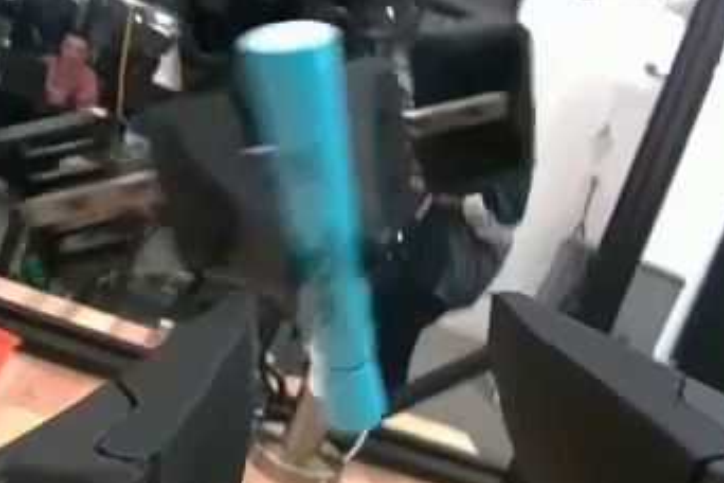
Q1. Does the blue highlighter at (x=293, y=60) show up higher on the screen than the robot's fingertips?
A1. Yes.

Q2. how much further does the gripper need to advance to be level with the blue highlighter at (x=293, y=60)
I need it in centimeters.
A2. Something like 5.1 centimeters.

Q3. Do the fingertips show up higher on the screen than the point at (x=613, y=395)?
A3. Yes.

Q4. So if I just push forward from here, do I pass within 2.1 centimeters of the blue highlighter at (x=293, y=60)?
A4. no

